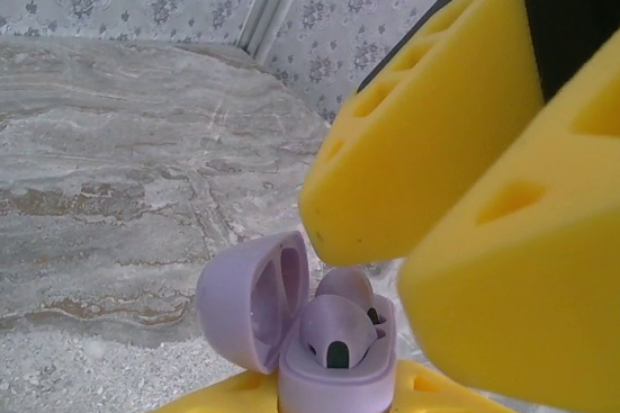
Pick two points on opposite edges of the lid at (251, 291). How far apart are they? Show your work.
Real span ≈ 2.6 cm
Edge pixels: (222, 355), (278, 234)
Apparent span = sqrt((278 - 222)^2 + (355 - 234)^2) = 133 px
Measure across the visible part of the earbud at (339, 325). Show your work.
Real span ≈ 1.2 cm
Edge pixels: (311, 354), (359, 306)
Apparent span = sqrt((359 - 311)^2 + (354 - 306)^2) = 68 px
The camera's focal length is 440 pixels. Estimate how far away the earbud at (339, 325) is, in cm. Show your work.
Depth = focal length * real span / apparent span = 440 * 1.2 / 68 = 7.8 cm
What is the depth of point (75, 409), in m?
0.237
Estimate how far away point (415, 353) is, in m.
0.410
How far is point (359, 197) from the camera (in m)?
0.082
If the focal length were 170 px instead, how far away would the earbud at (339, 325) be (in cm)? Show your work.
Depth = focal length * real span / apparent span = 170 * 1.2 / 68 = 3.0 cm
